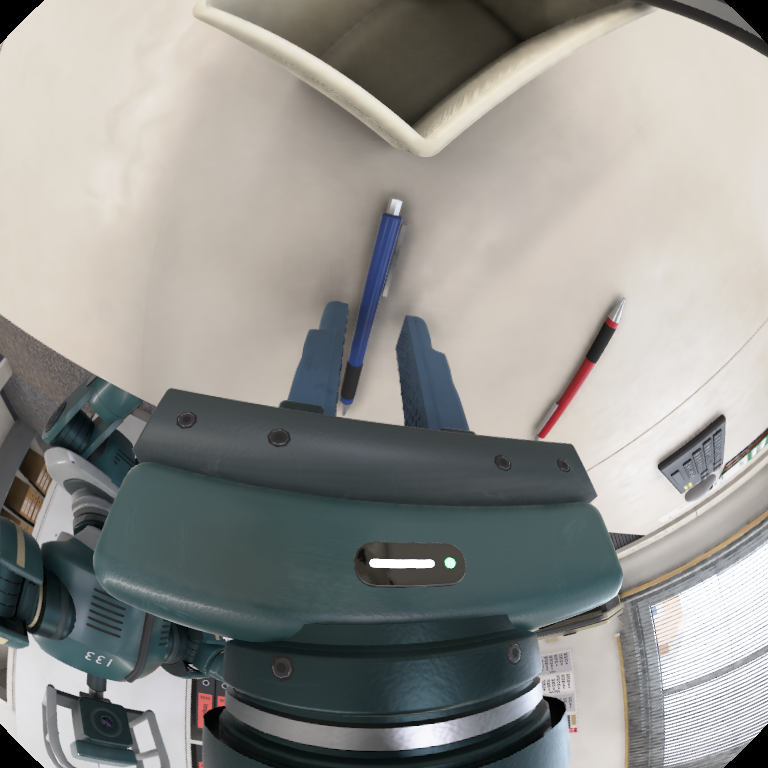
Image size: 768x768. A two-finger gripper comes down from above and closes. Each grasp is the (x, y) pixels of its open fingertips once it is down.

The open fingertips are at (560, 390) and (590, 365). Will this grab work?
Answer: No

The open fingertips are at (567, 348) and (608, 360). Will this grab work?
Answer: Yes

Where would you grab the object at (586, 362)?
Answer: [[560, 376], [589, 379]]

